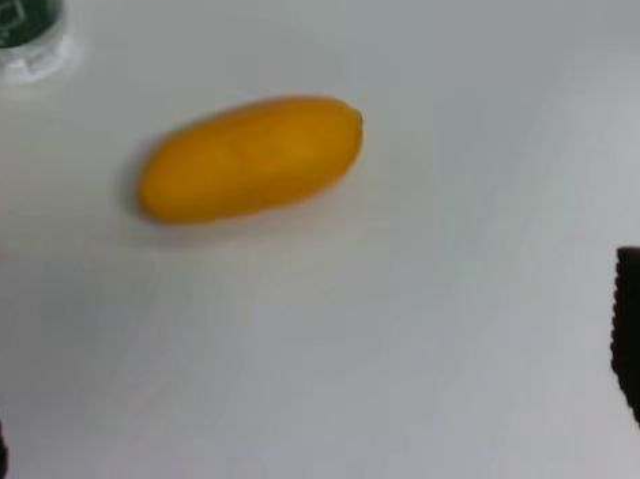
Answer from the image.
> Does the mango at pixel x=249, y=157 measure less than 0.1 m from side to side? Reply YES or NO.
YES
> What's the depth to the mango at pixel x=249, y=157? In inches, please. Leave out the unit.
14.7
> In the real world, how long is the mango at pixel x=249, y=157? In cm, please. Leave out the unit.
11.1
